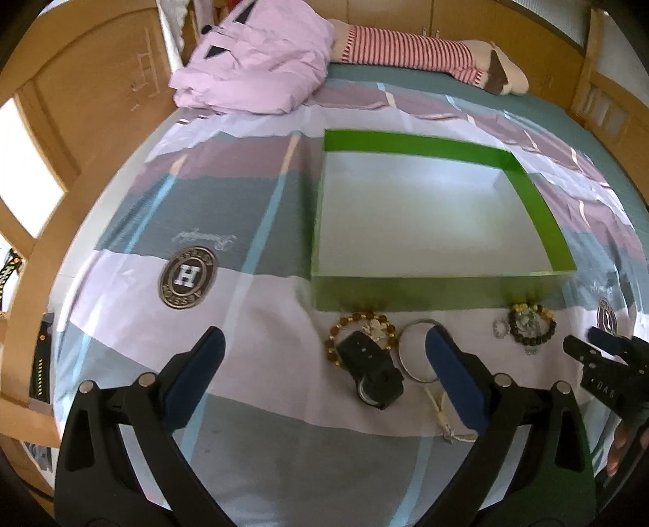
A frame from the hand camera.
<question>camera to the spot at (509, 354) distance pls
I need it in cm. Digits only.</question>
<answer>19.3</answer>
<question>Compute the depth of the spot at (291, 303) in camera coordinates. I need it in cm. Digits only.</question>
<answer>23.7</answer>
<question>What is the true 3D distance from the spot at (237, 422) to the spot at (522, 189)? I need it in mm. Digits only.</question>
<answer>426</answer>
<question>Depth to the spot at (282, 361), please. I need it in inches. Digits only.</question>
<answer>8.1</answer>
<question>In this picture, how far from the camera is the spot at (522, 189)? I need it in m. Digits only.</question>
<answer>0.253</answer>
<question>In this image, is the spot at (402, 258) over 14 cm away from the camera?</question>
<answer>Yes</answer>
